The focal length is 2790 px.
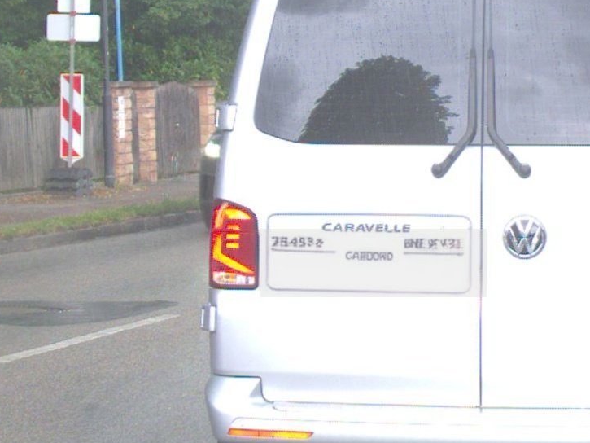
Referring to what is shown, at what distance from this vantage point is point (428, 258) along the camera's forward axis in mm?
8624

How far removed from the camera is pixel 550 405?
8543 millimetres

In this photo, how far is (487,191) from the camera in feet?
28.1

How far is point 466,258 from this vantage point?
861 cm

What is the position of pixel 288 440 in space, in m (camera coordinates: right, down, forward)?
(-0.02, 0.67, 8.62)

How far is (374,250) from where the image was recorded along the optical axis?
28.4 ft

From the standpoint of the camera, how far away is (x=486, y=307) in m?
8.54

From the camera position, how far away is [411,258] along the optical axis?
8626mm

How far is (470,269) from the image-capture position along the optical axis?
28.3 ft

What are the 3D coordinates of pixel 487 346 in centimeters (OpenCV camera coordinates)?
(59, 38, 854)

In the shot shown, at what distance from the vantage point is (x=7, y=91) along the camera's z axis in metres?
36.4
